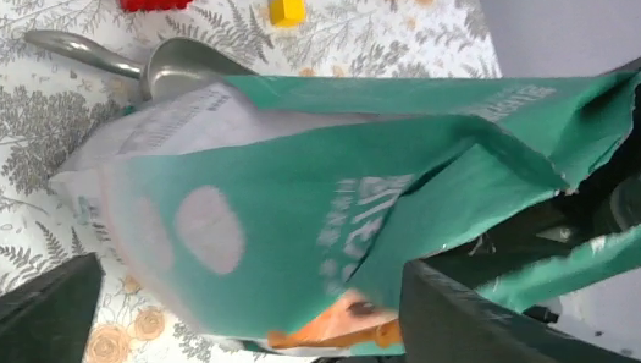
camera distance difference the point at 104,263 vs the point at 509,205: 25.7 cm
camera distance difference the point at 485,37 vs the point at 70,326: 66.0 cm
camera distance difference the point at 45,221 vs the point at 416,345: 27.0 cm
